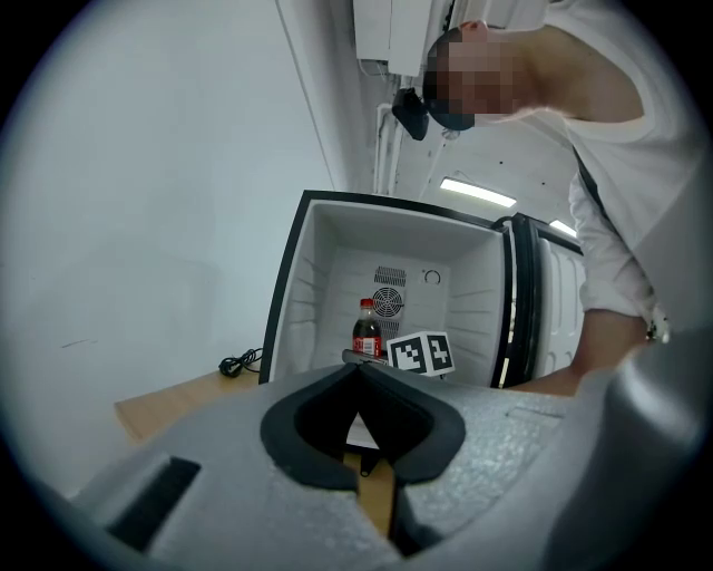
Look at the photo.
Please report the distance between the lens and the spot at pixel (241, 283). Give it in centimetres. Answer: 63.9 cm
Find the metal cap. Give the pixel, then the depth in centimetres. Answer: no metal cap visible
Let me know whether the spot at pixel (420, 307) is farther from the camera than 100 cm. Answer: no
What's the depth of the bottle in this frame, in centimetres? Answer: 33.9 cm
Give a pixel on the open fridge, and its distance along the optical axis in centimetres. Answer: (446, 279), 45.6 cm
